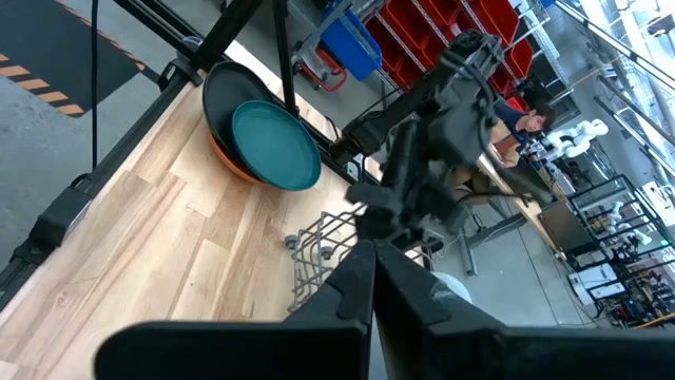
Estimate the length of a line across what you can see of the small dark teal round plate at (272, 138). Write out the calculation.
Real size ≈ 19.3 cm
Opposite edges: (237, 108), (313, 184)
Size in the image = √((313 - 237)² + (184 - 108)²) = 107 px
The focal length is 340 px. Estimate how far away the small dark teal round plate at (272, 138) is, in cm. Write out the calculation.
Depth = focal length · real size / size in the image = 340 · 19.3 / 107 = 61.3 cm
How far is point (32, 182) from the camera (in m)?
1.034
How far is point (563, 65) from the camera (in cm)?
451.9
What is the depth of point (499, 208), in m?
3.651
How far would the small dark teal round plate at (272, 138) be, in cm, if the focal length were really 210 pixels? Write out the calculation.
Depth = focal length · real size / size in the image = 210 · 19.3 / 107 = 37.9 cm
